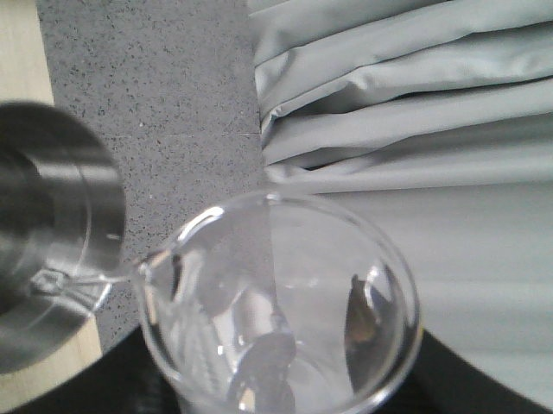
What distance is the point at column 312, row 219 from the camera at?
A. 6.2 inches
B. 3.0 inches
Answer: A. 6.2 inches
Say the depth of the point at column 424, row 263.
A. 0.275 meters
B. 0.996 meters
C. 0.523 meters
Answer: C. 0.523 meters
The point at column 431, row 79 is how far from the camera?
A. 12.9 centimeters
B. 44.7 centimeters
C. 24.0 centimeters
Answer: B. 44.7 centimeters
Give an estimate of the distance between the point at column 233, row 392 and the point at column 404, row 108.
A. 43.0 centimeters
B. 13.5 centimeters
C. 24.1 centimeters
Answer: A. 43.0 centimeters
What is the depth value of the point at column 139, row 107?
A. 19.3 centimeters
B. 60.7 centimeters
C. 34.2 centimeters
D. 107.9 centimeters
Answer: C. 34.2 centimeters
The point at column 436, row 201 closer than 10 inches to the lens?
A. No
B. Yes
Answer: A. No
